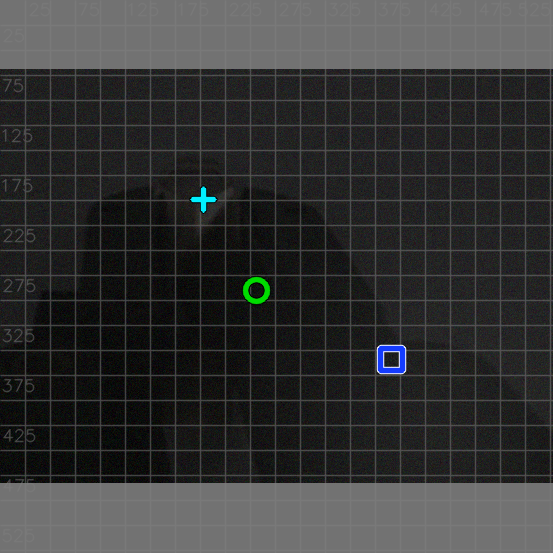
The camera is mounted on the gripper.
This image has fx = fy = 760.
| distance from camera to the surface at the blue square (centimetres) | 6.9 |
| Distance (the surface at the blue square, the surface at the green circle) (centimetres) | 2.2 |
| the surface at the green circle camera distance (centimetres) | 8.5 |
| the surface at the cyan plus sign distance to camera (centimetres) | 10.0 |
